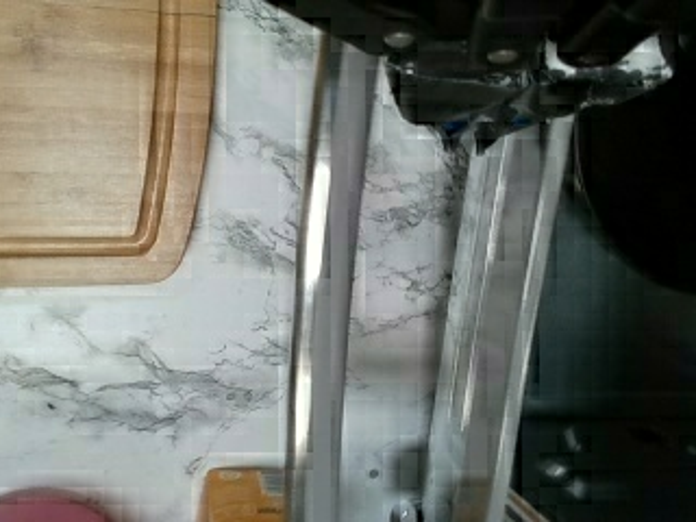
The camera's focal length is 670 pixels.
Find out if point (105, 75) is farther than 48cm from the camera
no
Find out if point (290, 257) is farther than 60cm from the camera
no
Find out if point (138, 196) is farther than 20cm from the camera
yes
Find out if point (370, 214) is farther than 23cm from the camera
yes
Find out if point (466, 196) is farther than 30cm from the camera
yes
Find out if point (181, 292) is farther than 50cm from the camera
no
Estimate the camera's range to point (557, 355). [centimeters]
37.1cm
